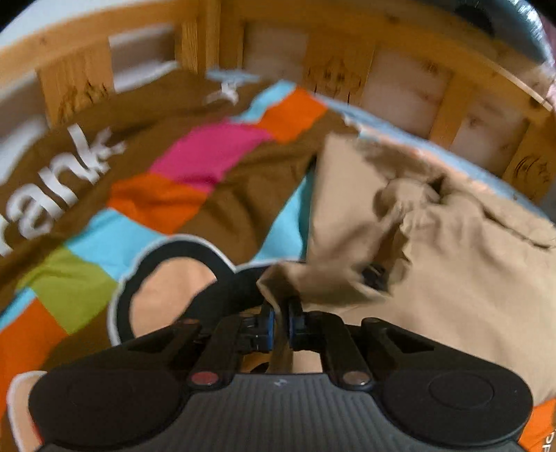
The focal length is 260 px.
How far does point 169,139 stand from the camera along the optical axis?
256mm

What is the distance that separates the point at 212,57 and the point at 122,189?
0.395 meters

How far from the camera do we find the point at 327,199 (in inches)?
9.03

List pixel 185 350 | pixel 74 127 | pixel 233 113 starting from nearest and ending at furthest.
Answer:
pixel 185 350, pixel 74 127, pixel 233 113

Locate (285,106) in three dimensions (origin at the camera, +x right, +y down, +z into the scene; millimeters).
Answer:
(6, -198, 352)

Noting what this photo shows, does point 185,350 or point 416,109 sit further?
point 416,109

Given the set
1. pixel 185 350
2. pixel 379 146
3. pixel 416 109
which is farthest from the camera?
pixel 416 109

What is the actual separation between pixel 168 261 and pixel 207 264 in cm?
3.4

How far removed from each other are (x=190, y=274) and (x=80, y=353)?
0.112 m

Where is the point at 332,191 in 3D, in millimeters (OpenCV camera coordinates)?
(48, -45, 235)

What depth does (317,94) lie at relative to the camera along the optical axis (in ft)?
1.438

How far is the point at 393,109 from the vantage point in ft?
1.344

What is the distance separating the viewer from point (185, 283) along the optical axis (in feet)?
0.615

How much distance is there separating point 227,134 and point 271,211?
11.6cm

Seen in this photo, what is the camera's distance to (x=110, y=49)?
0.817 feet

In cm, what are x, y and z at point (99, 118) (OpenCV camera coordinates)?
(-22.7, -15.1, 23.7)

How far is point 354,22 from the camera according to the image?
0.312 meters

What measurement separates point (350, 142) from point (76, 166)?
0.308 meters

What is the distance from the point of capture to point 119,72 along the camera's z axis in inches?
11.60

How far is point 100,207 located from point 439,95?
0.530 meters

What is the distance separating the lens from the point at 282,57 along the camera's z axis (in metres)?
0.418

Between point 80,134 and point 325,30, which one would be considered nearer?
point 80,134

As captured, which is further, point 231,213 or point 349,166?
point 349,166
